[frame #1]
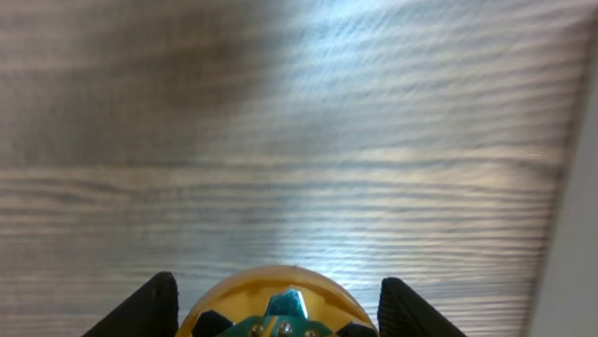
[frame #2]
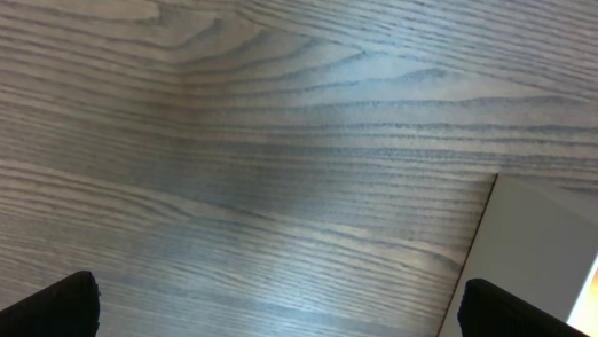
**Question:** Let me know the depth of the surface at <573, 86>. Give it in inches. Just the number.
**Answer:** 9.7

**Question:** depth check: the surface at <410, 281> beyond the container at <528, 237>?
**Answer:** Yep.

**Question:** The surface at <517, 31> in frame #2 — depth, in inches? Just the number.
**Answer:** 9.3

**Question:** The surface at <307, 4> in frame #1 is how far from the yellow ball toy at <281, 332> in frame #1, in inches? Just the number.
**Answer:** 4.7

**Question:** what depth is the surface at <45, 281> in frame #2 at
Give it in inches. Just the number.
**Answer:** 10.7

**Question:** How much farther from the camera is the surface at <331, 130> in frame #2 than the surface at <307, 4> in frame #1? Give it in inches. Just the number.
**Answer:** 4.2

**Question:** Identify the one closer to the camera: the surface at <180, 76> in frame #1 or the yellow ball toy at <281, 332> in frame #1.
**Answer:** yellow ball toy at <281, 332> in frame #1

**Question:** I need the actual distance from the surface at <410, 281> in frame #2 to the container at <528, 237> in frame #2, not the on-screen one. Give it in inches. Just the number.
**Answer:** 3.5

